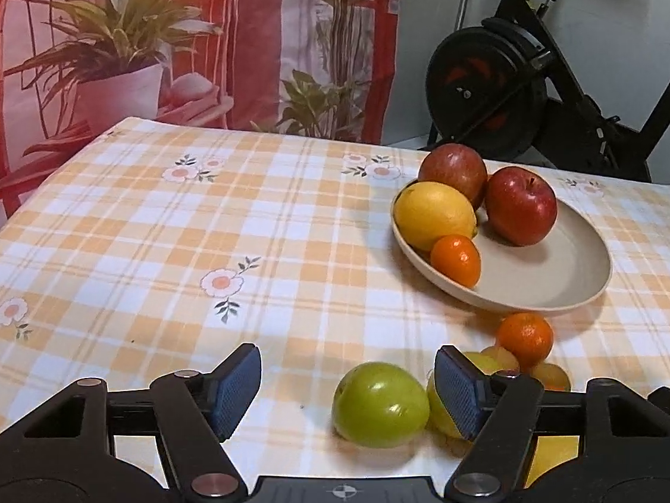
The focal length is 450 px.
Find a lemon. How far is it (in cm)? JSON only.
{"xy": [429, 209], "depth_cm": 32.2}
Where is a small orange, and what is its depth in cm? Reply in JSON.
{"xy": [455, 257], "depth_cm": 30.0}
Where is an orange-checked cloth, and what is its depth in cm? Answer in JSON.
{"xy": [171, 246], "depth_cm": 33.8}
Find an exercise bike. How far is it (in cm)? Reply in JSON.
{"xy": [488, 102], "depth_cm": 134.2}
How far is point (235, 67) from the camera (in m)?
0.707
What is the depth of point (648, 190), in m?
0.522
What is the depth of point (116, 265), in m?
0.313
